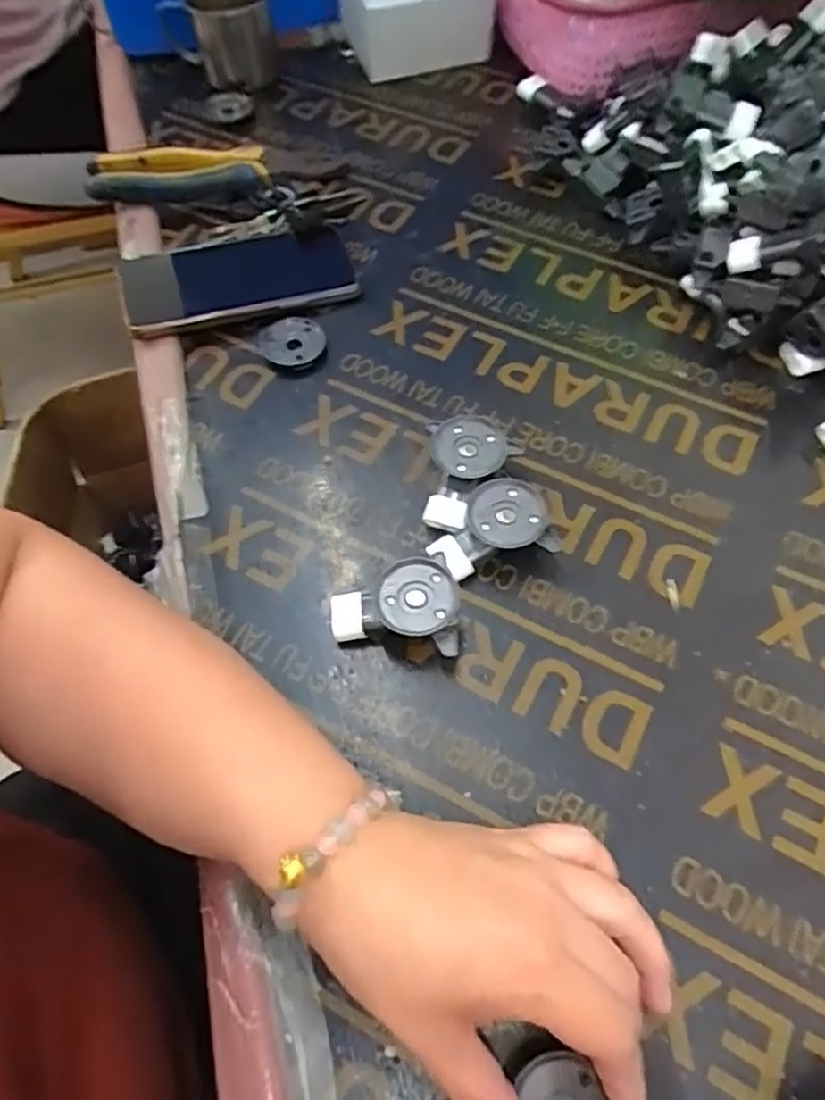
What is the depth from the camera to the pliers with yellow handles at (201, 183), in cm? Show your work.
Edge pixels: (87, 179), (320, 190)
Physical size across the line of sight ≈ 18.3 cm
Apparent size = √((320 - 87)² + (190 - 179)²) = 233 px
Focal length ≈ 680 px
Distance from the camera = focal length · physical size / apparent size = 680 · 18.3 / 233 = 53.4 cm
